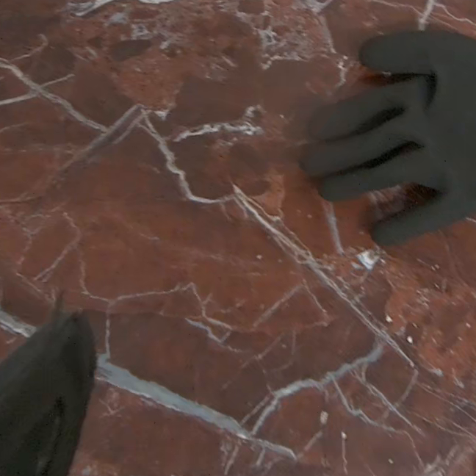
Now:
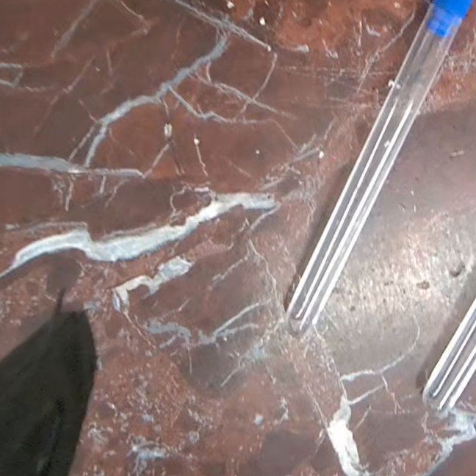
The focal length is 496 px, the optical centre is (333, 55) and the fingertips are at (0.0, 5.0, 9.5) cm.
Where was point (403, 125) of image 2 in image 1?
out of view
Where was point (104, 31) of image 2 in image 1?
[296, 315]
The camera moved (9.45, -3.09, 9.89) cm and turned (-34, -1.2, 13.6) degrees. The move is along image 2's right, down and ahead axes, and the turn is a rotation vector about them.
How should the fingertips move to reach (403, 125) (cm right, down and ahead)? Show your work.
In image 1: out of view, so can't triangulate
Depth by eye ≈ 22.5 cm
Right of the camera ≈ 3.2 cm
Down from the camera ≈ 2.9 cm
Offset = (right, down, depth) − fingertips = (3.2, 2.9, 22.5) − (0.0, 5.0, 9.5) = (3.2, -2.1, 13.0) cm
Between the fingers? no
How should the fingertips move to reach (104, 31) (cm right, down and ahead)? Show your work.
In image 1: (296, 315)
Lens distortion: small
Corrected for the turn = (296, 315) rotated by (34, 1.2, -13.6) degrees = (332, 2)
Shift in x = 332 − 104 = 228 px
Pixels from centre = 332 − 333 = -1 px
Depth = (focal length × move right − pixels from centre × move ahead) ÷ shift = (496 × 9.45 − (-1) × 9.89) ÷ 228 = (4687.2 − (-9.89)) ÷ 228 = 4697.09 ÷ 228 = 20.6 cm
Right of the camera = (x − centre x) × depth ÷ focal length = (104 − 333) × 20.6 ÷ 496 = -9.5 cm
Down from the camera = (y − centre y) × depth ÷ focal length = (31 − 55) × 20.6 ÷ 496 = -1.0 cm
Offset = (right, down, depth) − fingertips = (-9.5, -1.0, 20.6) − (0.0, 5.0, 9.5) = (-9.5, -6.0, 11.1) cm
Between the fingers? no
